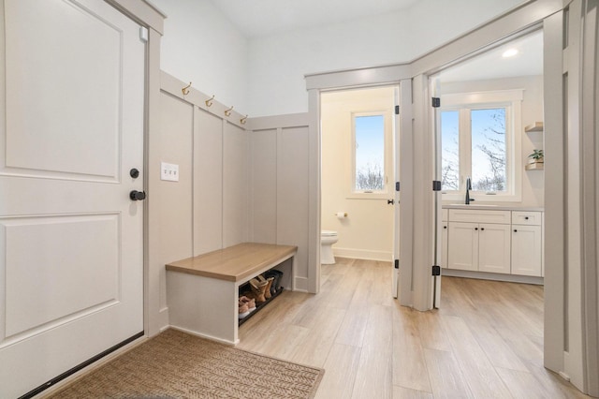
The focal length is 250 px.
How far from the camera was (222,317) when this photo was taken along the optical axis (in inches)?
65.1

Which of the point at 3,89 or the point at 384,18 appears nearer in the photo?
the point at 3,89

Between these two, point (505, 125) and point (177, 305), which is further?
point (505, 125)

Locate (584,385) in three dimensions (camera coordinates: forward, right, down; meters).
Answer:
(1.23, 1.38, 0.90)

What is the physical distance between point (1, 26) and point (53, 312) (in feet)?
4.18

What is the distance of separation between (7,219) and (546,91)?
2.74 meters

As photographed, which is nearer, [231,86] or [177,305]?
[177,305]

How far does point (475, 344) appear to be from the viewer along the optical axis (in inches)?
65.7

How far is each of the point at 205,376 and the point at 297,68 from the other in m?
2.69

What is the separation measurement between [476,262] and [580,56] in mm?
2479

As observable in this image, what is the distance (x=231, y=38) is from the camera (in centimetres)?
258

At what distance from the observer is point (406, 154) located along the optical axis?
224 cm

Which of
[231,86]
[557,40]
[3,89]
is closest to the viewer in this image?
[3,89]

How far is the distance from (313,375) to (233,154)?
2005mm

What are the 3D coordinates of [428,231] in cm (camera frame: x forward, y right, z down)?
(216, 110, 28)

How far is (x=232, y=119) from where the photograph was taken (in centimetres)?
254

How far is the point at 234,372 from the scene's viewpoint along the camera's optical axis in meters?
1.37

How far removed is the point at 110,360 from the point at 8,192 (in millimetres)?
1017

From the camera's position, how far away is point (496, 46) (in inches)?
67.2

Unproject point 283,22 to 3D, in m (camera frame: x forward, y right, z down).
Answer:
(2.58, -0.17, -1.81)

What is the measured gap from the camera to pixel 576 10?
1286 mm

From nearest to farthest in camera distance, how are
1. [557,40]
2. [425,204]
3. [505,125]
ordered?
[557,40]
[425,204]
[505,125]

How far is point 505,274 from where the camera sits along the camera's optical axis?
119 inches
